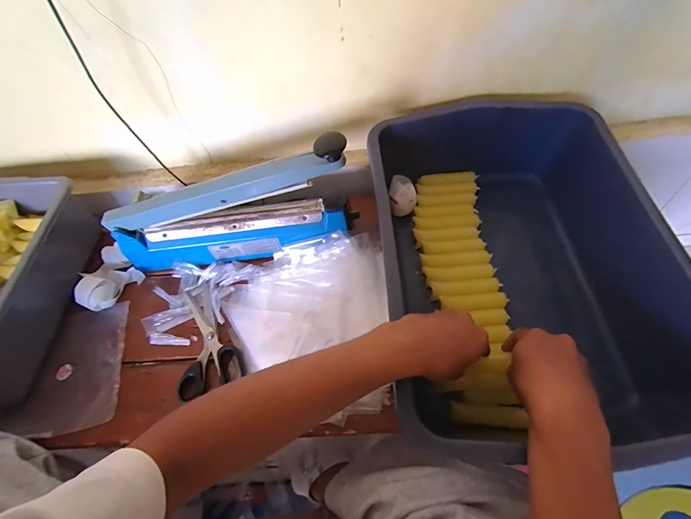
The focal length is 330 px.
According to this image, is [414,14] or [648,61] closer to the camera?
[414,14]

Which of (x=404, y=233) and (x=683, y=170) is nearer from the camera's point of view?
(x=404, y=233)

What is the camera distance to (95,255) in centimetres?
62.7

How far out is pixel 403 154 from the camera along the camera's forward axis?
589 millimetres

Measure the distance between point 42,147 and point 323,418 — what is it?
3.089 ft

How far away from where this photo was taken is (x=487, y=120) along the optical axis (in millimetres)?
565

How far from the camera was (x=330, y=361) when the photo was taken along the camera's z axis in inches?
12.41

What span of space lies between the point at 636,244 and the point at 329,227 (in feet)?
1.415

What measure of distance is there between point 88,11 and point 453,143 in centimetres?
57.1

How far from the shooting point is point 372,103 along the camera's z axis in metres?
0.578

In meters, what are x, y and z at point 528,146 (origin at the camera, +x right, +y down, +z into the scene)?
(0.323, -0.200, 0.579)

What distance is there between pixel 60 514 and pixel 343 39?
59.6cm

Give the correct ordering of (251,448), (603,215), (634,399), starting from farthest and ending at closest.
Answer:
(603,215) > (634,399) > (251,448)

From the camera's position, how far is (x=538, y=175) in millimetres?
599

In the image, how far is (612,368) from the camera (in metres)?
0.459

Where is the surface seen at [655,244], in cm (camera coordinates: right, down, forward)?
(39.1, -1.9, 41.3)

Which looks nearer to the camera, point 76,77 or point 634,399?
point 634,399

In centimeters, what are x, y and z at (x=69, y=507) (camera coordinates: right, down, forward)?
(-18.4, 16.5, 21.7)

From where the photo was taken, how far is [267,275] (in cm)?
57.0

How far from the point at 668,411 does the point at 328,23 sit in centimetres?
66.5

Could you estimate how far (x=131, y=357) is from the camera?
54.0 centimetres

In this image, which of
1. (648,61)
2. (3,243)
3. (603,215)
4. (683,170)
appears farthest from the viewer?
(683,170)

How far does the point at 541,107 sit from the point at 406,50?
0.237 m
